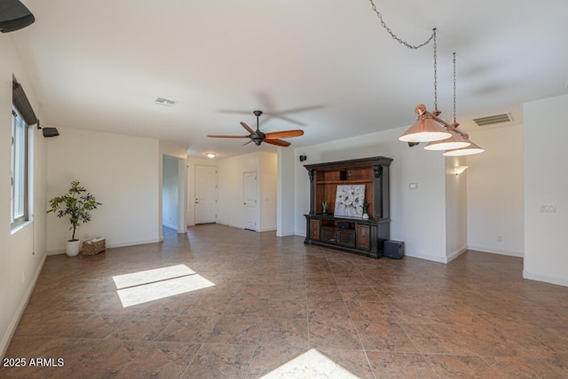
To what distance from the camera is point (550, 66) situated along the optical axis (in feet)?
9.41

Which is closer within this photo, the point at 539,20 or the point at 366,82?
the point at 539,20

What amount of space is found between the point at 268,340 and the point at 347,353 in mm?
692

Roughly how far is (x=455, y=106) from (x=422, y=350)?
362 cm

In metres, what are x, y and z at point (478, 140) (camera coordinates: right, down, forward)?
(4.33, -1.08, 5.86)

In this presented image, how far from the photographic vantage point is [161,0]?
1.89 meters

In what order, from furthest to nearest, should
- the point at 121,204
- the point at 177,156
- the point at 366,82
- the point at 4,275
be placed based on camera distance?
1. the point at 177,156
2. the point at 121,204
3. the point at 366,82
4. the point at 4,275

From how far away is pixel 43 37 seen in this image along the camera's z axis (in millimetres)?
2350

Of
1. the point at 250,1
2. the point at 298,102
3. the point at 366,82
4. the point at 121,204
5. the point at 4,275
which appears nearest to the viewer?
the point at 250,1

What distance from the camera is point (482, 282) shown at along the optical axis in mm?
3885

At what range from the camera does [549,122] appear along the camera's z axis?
150 inches

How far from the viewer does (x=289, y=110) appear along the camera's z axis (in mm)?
4320

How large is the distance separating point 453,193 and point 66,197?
7.73m

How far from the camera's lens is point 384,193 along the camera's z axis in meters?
5.62

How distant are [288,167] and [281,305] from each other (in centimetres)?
518

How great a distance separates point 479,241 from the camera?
589cm

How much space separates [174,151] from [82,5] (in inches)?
230

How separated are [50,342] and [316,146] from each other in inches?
250

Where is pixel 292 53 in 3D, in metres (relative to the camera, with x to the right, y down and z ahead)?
(0.08, -1.34, 2.61)

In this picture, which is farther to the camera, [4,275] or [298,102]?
[298,102]

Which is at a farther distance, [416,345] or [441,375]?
[416,345]

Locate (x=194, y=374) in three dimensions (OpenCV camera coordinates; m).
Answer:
(-0.66, 1.36, 1.95)

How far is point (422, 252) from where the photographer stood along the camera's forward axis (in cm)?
525
